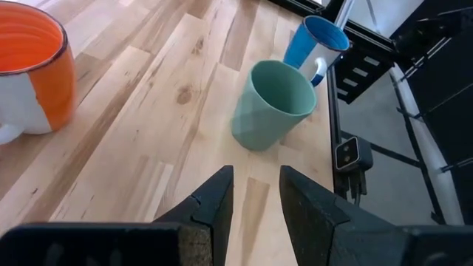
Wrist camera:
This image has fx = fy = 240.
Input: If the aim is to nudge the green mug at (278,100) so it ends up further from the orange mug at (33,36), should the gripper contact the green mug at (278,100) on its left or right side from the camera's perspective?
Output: Left.
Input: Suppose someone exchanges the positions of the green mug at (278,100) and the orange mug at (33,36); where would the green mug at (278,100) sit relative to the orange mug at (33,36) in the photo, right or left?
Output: Left.
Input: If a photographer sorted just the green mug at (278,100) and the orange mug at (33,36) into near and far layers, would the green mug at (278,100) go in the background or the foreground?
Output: The background.
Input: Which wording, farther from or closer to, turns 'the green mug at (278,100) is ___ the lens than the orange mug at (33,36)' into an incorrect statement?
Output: Closer to.
